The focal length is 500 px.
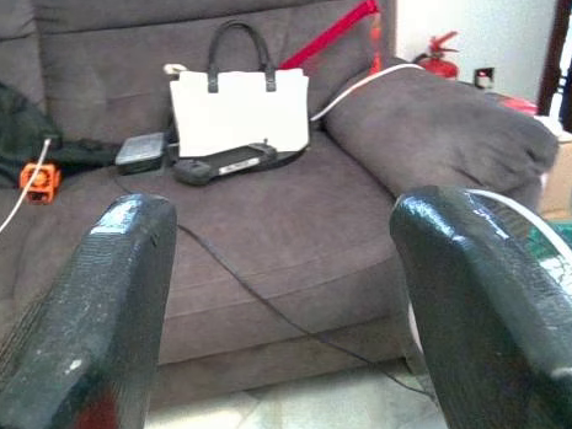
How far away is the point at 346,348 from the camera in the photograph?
3.157ft

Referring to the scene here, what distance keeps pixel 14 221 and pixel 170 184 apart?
0.963 feet

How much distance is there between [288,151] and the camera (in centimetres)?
102.7

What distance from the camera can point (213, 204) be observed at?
2.883 feet

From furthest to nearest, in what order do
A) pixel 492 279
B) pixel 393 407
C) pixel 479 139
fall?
pixel 393 407, pixel 479 139, pixel 492 279

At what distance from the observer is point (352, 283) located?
0.852m

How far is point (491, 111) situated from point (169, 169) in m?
0.601

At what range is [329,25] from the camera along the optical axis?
117.2cm

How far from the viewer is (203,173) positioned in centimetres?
90.0

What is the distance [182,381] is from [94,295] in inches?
36.32

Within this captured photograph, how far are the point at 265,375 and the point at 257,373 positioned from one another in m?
0.018

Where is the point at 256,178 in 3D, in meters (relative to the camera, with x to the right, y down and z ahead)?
(-0.057, -0.068, 0.942)

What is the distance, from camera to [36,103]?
3.539 ft

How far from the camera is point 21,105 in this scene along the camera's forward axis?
1.042 meters

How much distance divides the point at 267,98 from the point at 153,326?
3.270 feet

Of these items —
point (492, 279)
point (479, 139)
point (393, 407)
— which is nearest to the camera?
point (492, 279)

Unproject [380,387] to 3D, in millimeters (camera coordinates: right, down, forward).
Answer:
(194, 358, 1065)

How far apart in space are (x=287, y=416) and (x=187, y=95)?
681mm

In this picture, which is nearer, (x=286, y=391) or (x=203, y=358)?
(x=203, y=358)

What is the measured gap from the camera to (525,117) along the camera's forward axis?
868mm

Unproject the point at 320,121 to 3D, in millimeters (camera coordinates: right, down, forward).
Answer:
(82, -227, 1207)

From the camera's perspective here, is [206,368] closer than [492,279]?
No
